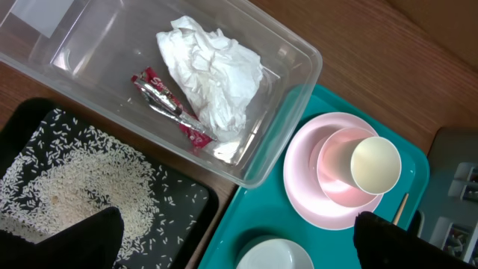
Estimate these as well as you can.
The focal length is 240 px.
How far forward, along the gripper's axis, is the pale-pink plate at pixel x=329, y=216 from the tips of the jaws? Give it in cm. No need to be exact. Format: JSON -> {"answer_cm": 23}
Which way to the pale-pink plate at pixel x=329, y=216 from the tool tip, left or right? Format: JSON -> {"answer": "right"}
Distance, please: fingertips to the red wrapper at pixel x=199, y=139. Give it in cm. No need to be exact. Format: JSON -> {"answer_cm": 26}
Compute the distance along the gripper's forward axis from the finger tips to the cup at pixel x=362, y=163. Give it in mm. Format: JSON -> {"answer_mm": 206}
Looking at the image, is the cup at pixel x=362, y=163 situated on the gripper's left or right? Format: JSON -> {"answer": "right"}
